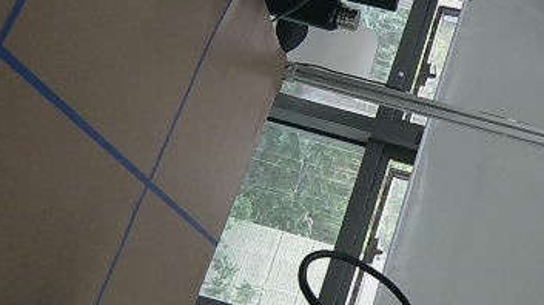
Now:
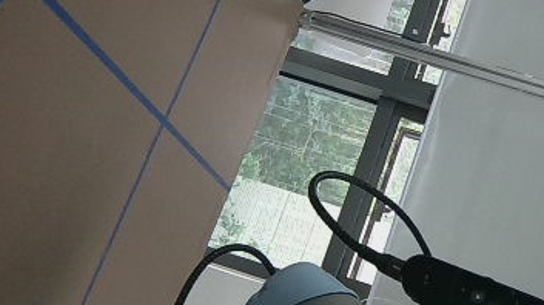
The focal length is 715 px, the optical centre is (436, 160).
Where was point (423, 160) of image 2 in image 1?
[413, 201]
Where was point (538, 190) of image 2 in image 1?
[529, 227]
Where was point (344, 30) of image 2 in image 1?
[328, 81]
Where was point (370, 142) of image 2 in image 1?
[360, 183]
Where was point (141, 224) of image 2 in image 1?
[126, 285]
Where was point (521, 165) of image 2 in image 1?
[511, 203]
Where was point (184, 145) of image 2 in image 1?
[169, 204]
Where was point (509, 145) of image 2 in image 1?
[498, 183]
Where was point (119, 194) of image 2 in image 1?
[103, 258]
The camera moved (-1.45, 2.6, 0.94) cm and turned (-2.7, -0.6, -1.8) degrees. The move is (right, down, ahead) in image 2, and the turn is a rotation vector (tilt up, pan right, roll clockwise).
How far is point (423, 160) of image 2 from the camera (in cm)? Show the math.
Match in image 1: (413, 201)
Lens distortion: small
With the camera's turn undone = (413, 201) rotated by (2.7, 0.6, 1.8) degrees = (420, 167)
Disparity in y = 167 - 160 = 7 px, too small to triangulate
Estimated depth: about 273.5 cm
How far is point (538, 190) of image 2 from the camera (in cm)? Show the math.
Match in image 1: (529, 227)
Lens distortion: small
With the camera's turn undone = (529, 227) rotated by (2.7, 0.6, 1.8) degrees = (535, 196)
Disparity in y = 196 - 190 = 6 px, too small to triangulate
Estimated depth: about 272.3 cm
